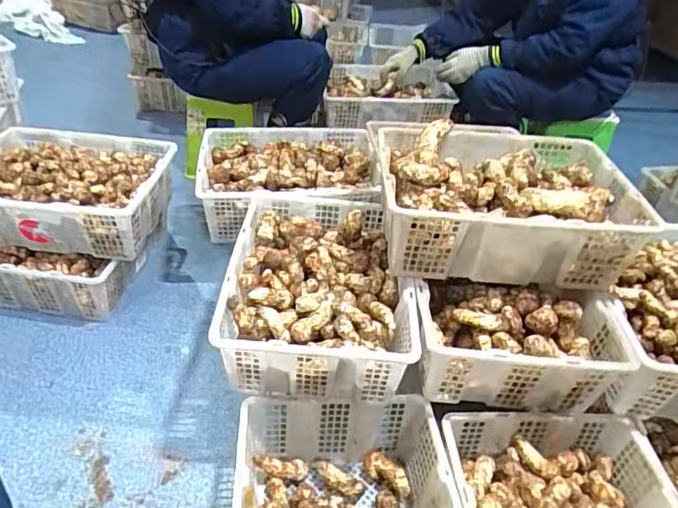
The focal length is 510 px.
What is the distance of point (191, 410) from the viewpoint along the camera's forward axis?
1047 millimetres

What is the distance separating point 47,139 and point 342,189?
2.385 ft

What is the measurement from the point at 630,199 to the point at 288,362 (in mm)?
683

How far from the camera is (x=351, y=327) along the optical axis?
89.2 centimetres

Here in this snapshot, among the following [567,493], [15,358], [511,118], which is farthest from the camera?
[511,118]

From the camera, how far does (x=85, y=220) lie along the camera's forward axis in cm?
103.8

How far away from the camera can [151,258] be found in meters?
1.364

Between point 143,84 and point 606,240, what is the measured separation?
5.450ft

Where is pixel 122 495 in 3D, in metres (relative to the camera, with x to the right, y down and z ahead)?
(-0.395, 0.440, 0.901)

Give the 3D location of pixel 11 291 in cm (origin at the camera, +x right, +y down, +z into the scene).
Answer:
(-76.6, 8.8, 114.1)

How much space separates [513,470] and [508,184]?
0.510m

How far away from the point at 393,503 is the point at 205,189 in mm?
743

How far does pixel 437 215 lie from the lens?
33.69 inches

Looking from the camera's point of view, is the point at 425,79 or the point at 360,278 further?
the point at 425,79

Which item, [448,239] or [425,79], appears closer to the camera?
[448,239]

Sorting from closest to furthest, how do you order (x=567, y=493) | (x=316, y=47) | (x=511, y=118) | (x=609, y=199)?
(x=567, y=493) < (x=609, y=199) < (x=316, y=47) < (x=511, y=118)

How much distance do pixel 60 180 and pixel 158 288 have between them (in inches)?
13.80

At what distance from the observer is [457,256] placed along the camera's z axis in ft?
3.028

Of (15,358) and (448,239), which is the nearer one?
(448,239)

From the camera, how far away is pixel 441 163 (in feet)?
3.260

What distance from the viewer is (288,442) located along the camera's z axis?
3.177 ft

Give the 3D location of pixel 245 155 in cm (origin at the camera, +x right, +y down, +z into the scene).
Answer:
(-23.9, -25.1, 128.4)

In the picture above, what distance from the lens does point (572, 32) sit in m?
1.468
